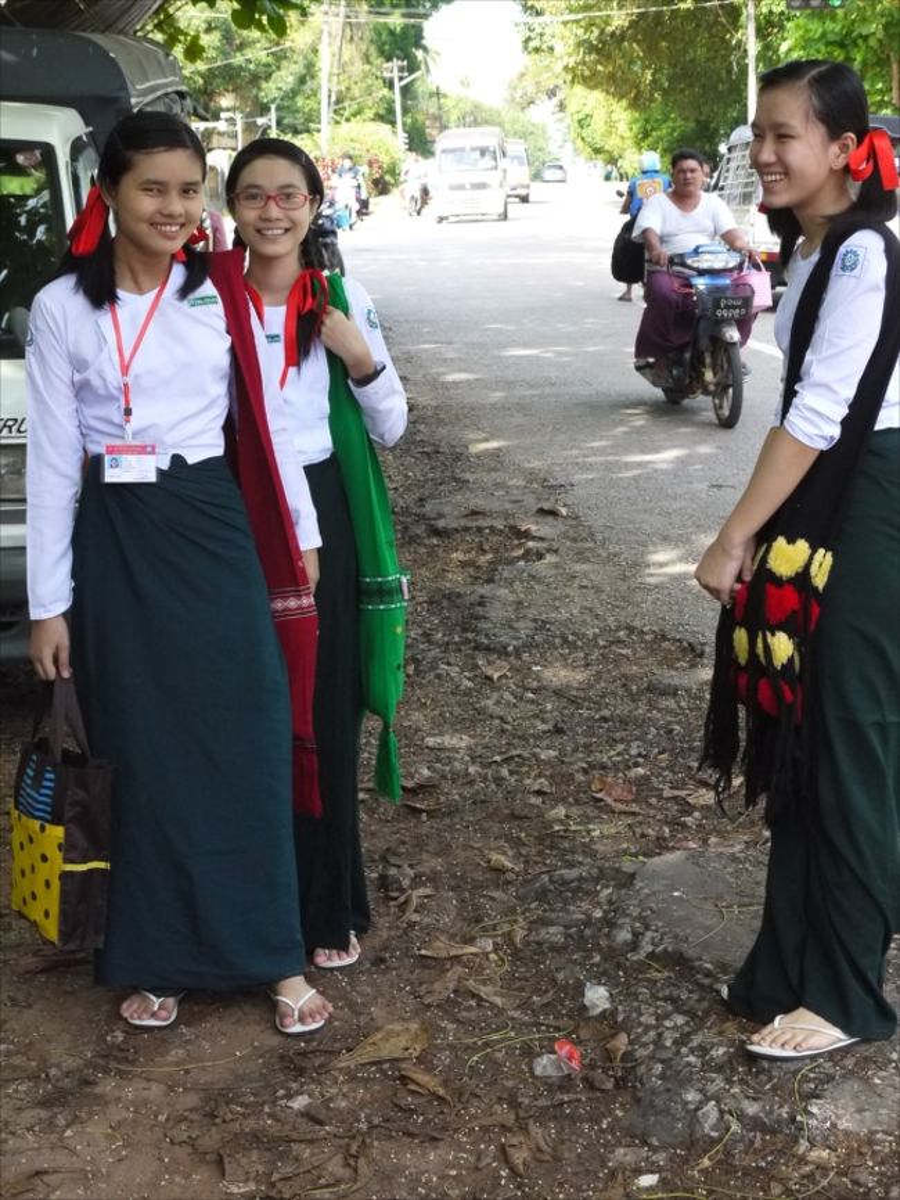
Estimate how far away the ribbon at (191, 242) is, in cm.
372.0
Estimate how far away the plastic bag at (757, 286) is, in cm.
1214.6
